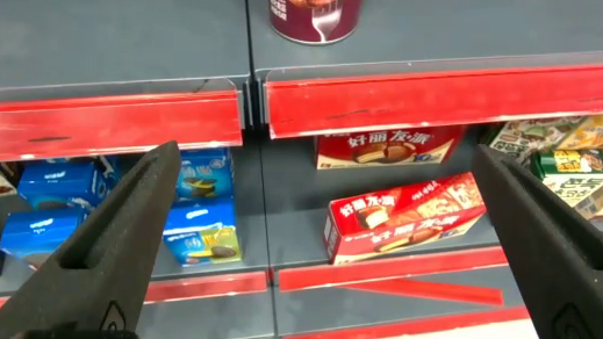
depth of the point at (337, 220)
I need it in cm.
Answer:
It's roughly 46.9 cm from the lens.
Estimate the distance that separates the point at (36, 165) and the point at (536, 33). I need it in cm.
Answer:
I'd say 54.4 cm.
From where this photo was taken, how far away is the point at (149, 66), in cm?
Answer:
It's roughly 25.3 cm from the lens.
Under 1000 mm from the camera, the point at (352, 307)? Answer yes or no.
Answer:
yes
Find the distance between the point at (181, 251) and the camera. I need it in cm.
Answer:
I'd say 46.4 cm.
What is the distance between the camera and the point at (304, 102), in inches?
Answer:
It's about 9.7 in away.
